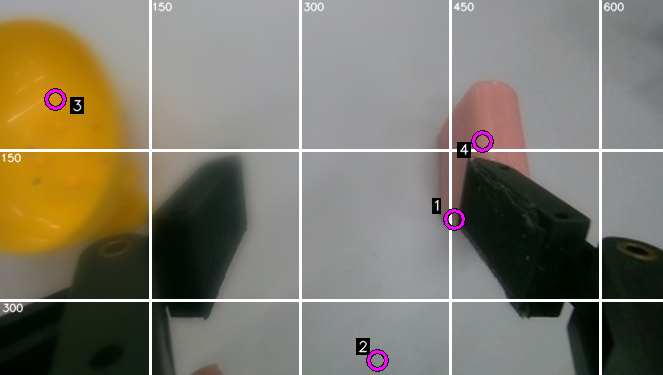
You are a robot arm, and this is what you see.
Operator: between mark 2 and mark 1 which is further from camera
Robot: mark 1
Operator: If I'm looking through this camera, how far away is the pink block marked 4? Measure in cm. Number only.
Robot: 17.9
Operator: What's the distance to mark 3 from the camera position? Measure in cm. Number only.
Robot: 18.2
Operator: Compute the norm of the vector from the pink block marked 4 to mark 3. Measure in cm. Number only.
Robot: 23.0
